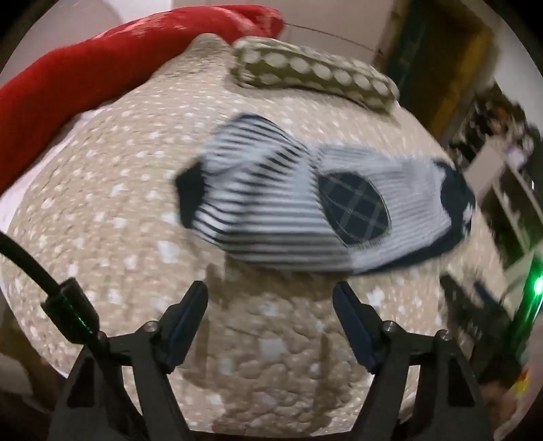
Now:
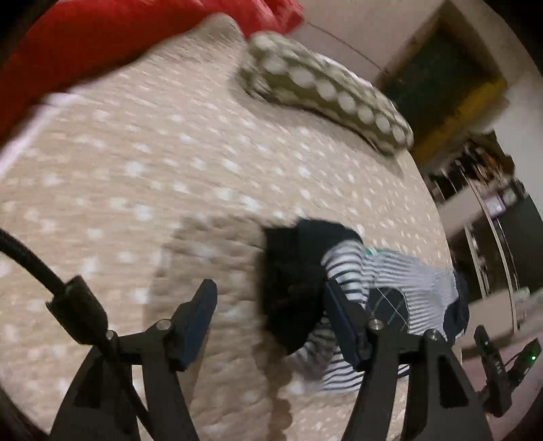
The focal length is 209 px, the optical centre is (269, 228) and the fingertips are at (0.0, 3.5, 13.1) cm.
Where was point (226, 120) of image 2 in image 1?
[221, 102]
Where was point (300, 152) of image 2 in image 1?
[284, 111]
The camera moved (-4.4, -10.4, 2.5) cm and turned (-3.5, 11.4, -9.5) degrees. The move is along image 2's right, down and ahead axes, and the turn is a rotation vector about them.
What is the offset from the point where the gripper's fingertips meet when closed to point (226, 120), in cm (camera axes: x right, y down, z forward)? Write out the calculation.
Match in image 1: (221, 102)
Lens distortion: too large to triangulate
Depth ≈ 24.2 cm
Right of the camera ≈ -5.7 cm
Down from the camera ≈ -14.1 cm
From the fingertips = (right, down, depth) − fingertips = (-5.7, -14.1, 24.2) − (0.0, 3.5, 13.1) = (-5.7, -17.6, 11.1) cm
Between the fingers? no
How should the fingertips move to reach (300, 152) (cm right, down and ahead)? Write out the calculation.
Match in image 1: (284, 111)
Lens distortion: too large to triangulate
Depth ≈ 26.8 cm
Right of the camera ≈ 4.1 cm
Down from the camera ≈ -10.3 cm
From the fingertips = (right, down, depth) − fingertips = (4.1, -10.3, 26.8) − (0.0, 3.5, 13.1) = (4.1, -13.8, 13.7) cm
Between the fingers? no
